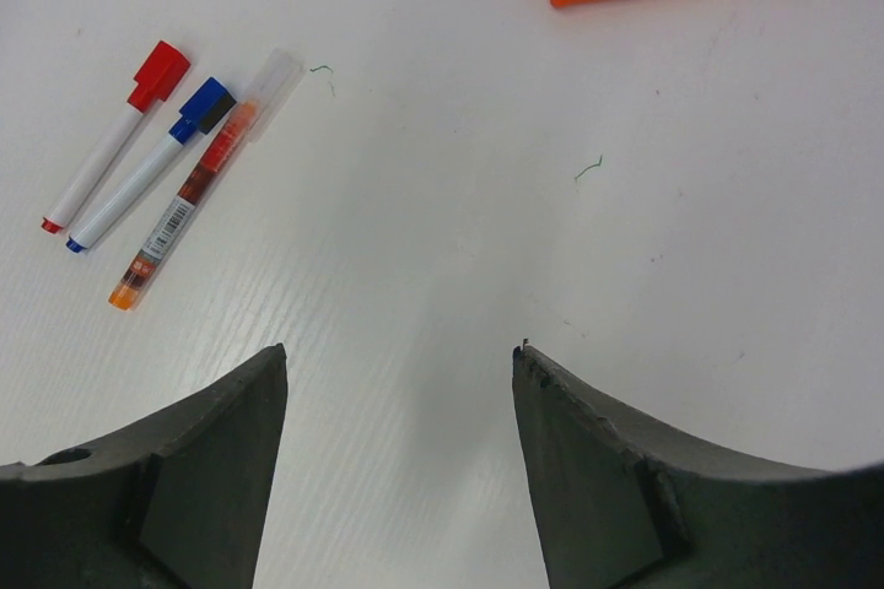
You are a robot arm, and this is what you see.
The left/right displacement of the blue-capped pen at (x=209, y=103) relative to the tool tip is 8.7cm to the left.
In the gripper's forward direction, the gap from the tips to the blue-capped pen measures 14.0cm.
